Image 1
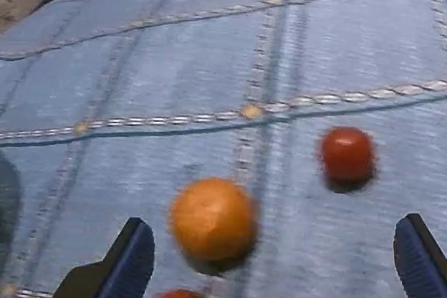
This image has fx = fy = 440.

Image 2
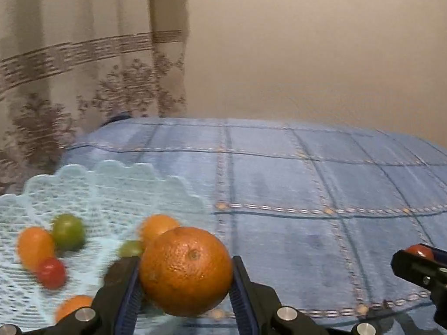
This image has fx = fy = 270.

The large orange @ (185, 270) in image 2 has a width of 3.8 cm.
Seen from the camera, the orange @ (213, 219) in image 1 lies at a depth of 18.4 cm.
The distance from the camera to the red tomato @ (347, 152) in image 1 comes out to 20.1 cm.
